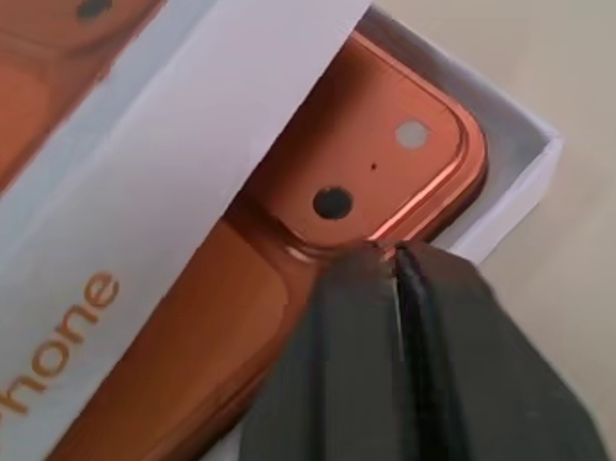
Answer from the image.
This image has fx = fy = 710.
Which is nearest the camera out of the spot at pixel <134, 460> and the spot at pixel <403, 68>?
The spot at pixel <134, 460>.
At what distance from the camera does the white box at <524, 155> appear?
5.1 in.
From this vantage point, how far off is the phone at <353, 175>?
4.9 in.
Distance, the phone at <353, 175> to the white box at <524, 155>?
1.3 in.
I'd like to know the distance between the spot at pixel <148, 305> and the spot at pixel <355, 184>.
1.7 in.
The spot at pixel <148, 305> is how far from the camera?
3.8 in.
What's the distance from my viewpoint to the spot at pixel <355, 184>?
4.9 in.
